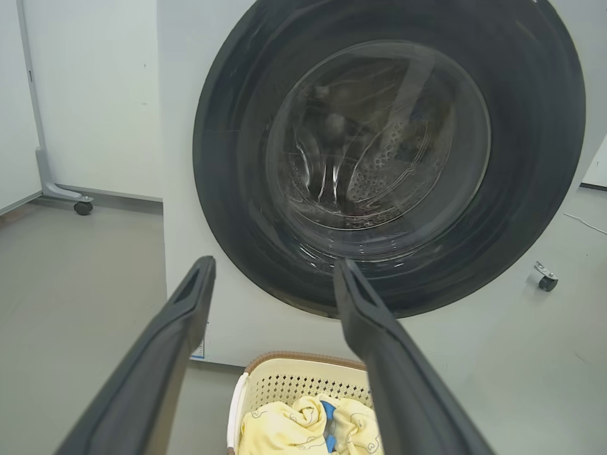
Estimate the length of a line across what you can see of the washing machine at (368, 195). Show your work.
Real span ≈ 52.3 cm
Endpoints: (164, 195), (568, 195)
Span in pixels = 568 - 164 = 404 px
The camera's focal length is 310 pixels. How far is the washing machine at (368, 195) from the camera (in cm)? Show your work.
Distance from the camera = focal length * real span / span in pixels = 310 * 52.3 / 404 = 40.1 cm
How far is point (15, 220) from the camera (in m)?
1.048
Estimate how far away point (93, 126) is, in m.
1.044
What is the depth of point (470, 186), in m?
0.417
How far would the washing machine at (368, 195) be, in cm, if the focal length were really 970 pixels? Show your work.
Distance from the camera = focal length * real span / span in pixels = 970 * 52.3 / 404 = 125.6 cm
